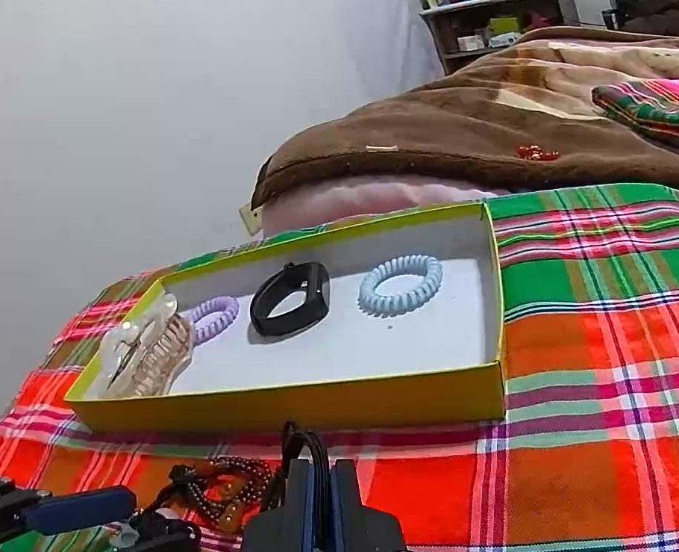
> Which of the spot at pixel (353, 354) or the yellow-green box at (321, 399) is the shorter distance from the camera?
The yellow-green box at (321, 399), by the look of it.
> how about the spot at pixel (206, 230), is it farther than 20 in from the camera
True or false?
True.
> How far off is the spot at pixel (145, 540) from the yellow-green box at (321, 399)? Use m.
My estimate is 0.101 m.
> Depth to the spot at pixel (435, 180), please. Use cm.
Close to 49.4 cm.
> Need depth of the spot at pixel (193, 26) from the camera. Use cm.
Somewhere near 116.3 cm.
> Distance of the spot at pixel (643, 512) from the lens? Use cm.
The spot at pixel (643, 512) sits about 12.0 cm away.
